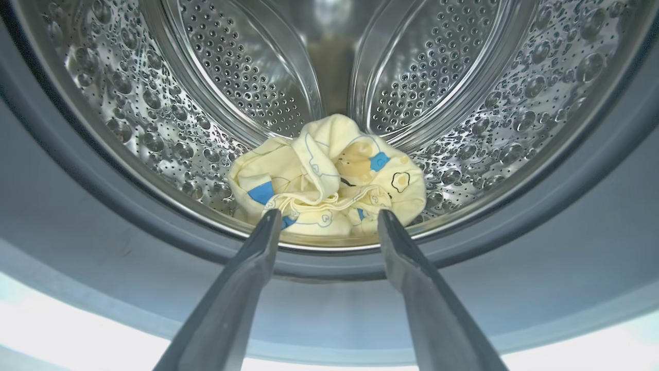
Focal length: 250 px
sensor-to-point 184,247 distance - 18 centimetres.
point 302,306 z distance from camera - 17 centimetres.
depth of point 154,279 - 15 centimetres.
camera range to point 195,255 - 18 centimetres.
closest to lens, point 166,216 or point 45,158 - Point 45,158.
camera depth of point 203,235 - 19 centimetres.
